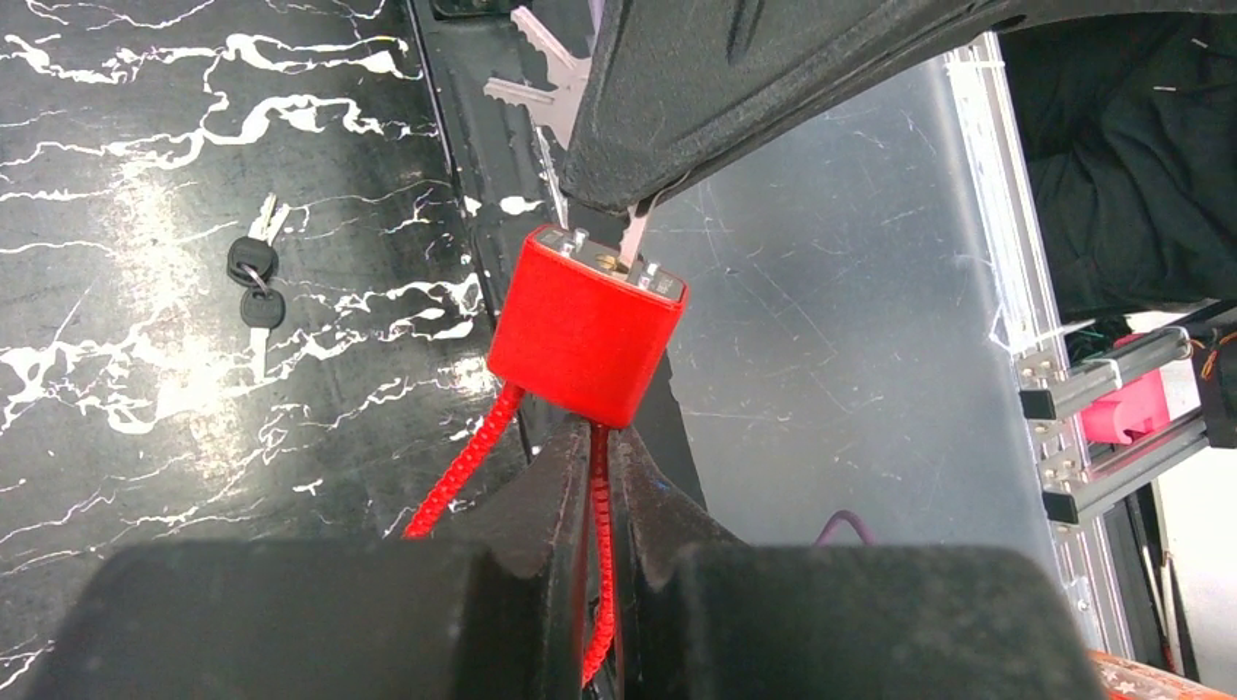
the red lock at (x=590, y=314) real width = 3 centimetres
the key at (x=264, y=306) to the red lock at (x=590, y=314) dist = 31 centimetres
the red lock at (x=590, y=314) vs the key at (x=264, y=306) closest = the red lock
